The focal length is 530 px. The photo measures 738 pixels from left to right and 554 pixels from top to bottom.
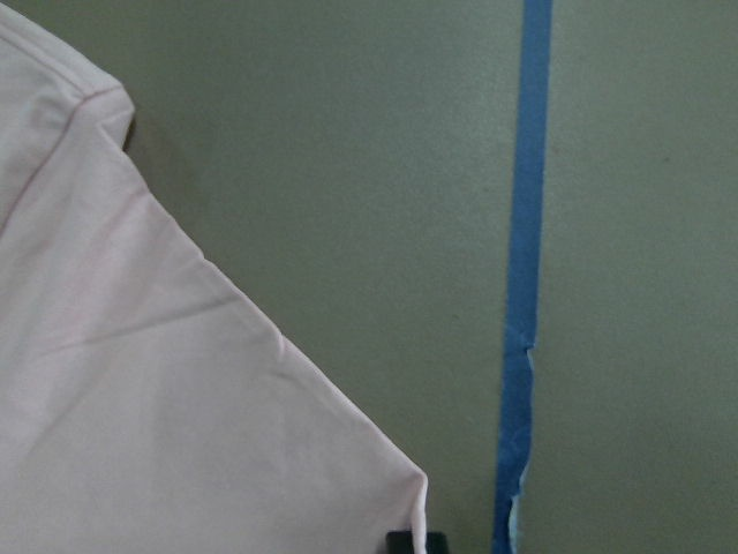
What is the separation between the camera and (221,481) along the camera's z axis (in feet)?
0.533

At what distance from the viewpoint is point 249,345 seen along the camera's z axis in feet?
0.561

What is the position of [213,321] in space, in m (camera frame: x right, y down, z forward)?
(-0.051, 0.015, 0.173)

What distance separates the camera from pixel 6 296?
0.174 m

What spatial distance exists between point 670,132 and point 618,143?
1.8cm

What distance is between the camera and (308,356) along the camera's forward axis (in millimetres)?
170

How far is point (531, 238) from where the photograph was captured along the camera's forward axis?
0.576 feet

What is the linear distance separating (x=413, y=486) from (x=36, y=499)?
11.6 centimetres

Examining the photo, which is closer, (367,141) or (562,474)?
(562,474)

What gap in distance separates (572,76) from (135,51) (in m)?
0.158

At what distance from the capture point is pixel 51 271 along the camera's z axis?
0.175 m

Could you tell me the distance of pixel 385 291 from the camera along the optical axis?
174 millimetres

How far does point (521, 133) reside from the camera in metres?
0.184

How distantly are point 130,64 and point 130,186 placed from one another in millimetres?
48

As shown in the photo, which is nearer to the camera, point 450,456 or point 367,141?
point 450,456

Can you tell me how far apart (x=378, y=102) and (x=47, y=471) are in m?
0.161

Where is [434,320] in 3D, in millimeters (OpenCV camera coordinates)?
(20, 14, 171)

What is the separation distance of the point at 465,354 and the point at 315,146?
0.087 m

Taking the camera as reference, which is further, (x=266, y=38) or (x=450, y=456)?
(x=266, y=38)

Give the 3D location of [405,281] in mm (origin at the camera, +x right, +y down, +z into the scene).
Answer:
(11, 2, 174)

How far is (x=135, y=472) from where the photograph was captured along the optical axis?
16.4cm
